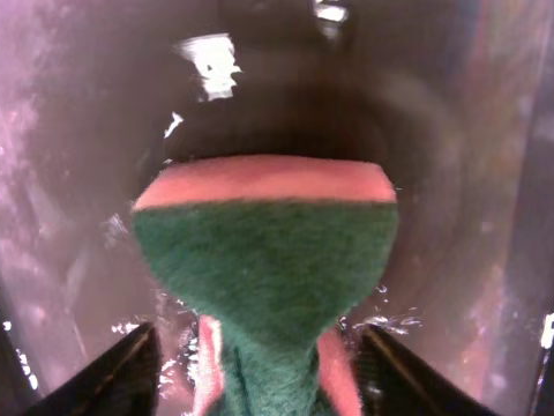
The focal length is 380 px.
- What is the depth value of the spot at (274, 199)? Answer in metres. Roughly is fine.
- ~0.08 metres.
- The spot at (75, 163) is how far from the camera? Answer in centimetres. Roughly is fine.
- ~10 centimetres.
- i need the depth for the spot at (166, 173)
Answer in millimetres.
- ~94 millimetres.
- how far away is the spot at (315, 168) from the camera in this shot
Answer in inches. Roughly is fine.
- ~3 inches.
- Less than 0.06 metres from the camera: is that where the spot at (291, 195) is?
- No.
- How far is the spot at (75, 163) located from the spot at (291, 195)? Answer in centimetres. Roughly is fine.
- ~6 centimetres.
